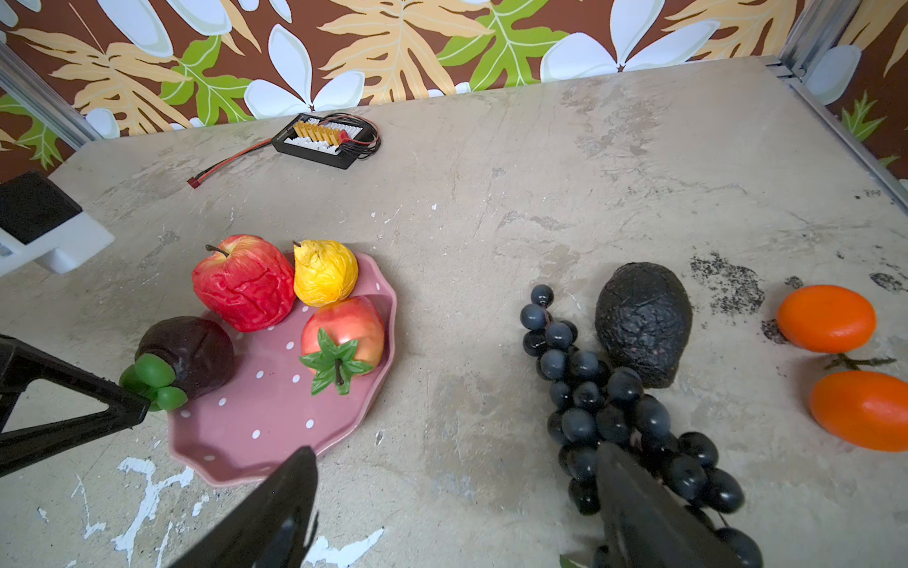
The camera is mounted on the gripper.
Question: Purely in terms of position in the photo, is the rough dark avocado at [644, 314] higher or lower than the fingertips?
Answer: In the photo, the rough dark avocado at [644, 314] appears higher than the fingertips.

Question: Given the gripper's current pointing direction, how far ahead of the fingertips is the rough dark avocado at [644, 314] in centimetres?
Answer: Around 11.1 centimetres forward.

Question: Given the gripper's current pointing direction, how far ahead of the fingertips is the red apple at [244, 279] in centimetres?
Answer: Around 15.9 centimetres forward.

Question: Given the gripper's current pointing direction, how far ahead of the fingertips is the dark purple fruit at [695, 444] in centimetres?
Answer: Around 5.3 centimetres forward.

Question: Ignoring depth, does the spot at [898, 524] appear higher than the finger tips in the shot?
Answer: No.

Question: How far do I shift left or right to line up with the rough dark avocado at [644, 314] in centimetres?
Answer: For the rough dark avocado at [644, 314]: 12.1 centimetres to the right.

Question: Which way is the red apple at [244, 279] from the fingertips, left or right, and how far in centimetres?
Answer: I'd say 16.4 centimetres to the left.

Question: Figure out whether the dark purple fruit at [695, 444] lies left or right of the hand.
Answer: Right, no doubt.

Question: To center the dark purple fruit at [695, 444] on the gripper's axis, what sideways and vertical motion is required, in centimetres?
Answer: To center the dark purple fruit at [695, 444] on the tool axis, the gripper moves 12.7 centimetres to the right and 5.7 centimetres down.

